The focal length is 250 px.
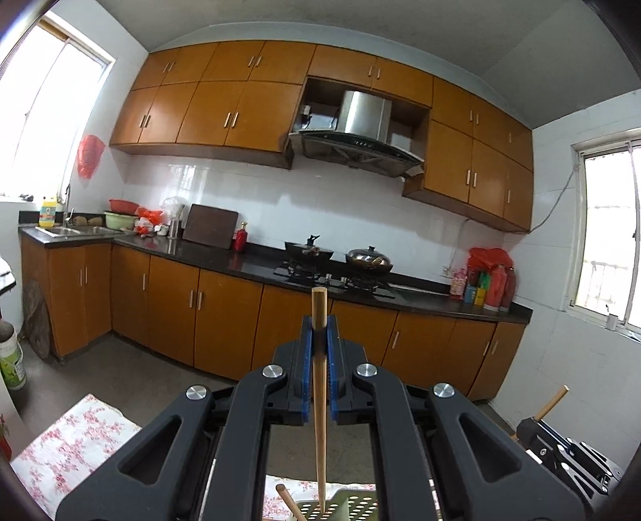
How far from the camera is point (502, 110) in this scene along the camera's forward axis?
1.36 metres

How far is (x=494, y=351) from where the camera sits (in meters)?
1.34

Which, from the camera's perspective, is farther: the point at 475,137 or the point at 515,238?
the point at 515,238

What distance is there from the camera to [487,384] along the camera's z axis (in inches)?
54.15

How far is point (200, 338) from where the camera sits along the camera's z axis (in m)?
1.29

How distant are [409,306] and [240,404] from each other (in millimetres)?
1346

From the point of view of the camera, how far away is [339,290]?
1317mm

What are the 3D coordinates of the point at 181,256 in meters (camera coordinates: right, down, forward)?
(-0.800, -0.022, 1.270)

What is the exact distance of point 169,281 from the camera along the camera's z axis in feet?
4.08

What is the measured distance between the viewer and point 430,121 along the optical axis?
4.516ft

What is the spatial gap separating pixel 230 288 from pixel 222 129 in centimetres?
101.6

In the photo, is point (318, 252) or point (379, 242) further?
point (379, 242)

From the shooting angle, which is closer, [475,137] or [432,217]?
[475,137]

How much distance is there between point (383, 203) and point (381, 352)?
3.529 ft

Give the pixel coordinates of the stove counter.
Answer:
[256,264]

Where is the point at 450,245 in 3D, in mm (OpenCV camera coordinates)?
(1070, -123, 1826)

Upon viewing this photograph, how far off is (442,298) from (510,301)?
63.4 cm

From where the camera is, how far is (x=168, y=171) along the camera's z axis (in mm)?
1731
